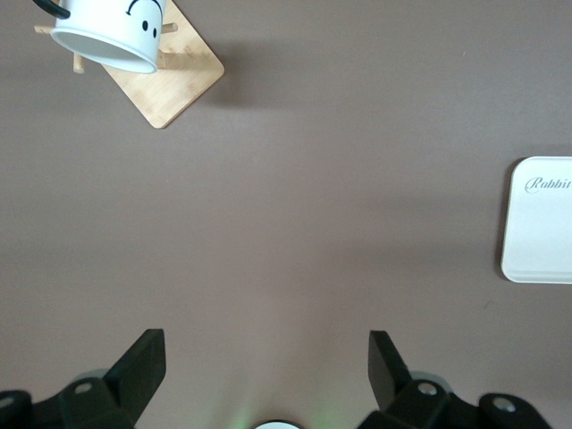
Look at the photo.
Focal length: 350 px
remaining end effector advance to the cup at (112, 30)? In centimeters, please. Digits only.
16.3

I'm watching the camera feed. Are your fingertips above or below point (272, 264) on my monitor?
below

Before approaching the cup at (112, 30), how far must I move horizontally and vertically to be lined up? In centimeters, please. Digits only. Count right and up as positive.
-14.9, 21.7

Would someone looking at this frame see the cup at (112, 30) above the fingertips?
yes

